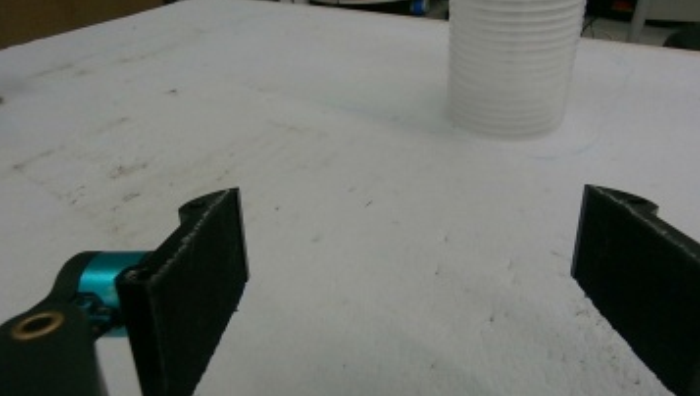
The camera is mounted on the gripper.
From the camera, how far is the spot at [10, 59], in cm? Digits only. 45.1
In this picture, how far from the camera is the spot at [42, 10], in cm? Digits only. 154.5
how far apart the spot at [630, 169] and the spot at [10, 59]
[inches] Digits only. 22.2
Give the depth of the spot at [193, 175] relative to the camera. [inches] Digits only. 9.4
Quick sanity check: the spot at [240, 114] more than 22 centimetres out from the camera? Yes
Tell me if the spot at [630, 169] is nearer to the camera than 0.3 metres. Yes
